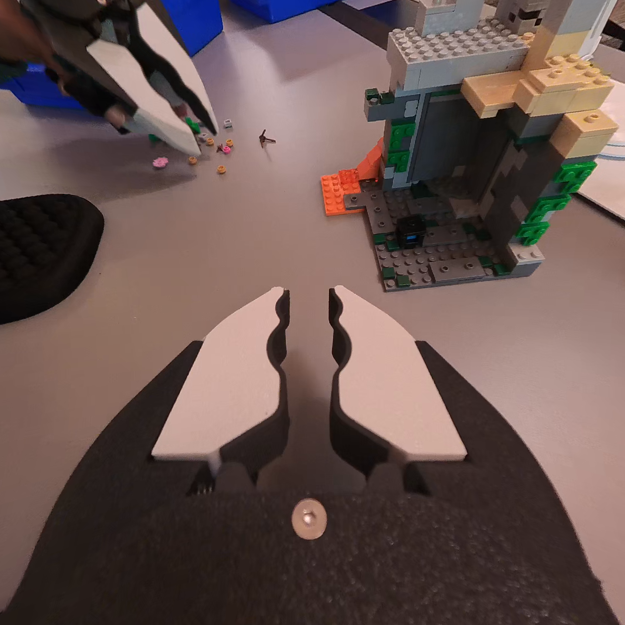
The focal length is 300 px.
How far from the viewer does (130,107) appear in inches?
8.65

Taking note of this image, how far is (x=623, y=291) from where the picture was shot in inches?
7.38

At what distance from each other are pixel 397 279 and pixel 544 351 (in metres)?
0.092

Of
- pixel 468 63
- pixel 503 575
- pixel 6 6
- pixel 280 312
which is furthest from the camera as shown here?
pixel 6 6

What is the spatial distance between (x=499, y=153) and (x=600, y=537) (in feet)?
0.683

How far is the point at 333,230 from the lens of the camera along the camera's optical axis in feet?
0.777

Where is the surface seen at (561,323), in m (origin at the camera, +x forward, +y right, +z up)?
(0.181, 0.150, -0.006)

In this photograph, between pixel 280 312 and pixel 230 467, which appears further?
pixel 280 312

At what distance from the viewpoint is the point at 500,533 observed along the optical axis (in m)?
0.052

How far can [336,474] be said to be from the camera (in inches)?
5.93

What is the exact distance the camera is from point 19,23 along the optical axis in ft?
0.659

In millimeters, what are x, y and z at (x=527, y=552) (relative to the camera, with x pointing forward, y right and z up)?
(50, 35, -39)

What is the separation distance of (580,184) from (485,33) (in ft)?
0.342

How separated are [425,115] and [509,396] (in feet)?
0.601

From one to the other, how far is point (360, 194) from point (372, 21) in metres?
0.404

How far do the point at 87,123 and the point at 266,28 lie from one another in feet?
1.060

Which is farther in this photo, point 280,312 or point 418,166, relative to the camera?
point 418,166

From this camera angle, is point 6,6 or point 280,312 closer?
point 280,312

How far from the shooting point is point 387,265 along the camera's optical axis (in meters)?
0.207

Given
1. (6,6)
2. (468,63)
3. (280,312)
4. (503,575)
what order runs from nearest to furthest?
1. (503,575)
2. (280,312)
3. (468,63)
4. (6,6)

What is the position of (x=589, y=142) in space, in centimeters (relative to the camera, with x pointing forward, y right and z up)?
(13.8, 12.8, 7.9)

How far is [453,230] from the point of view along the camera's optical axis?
0.215 meters

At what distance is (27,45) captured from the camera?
0.696 ft
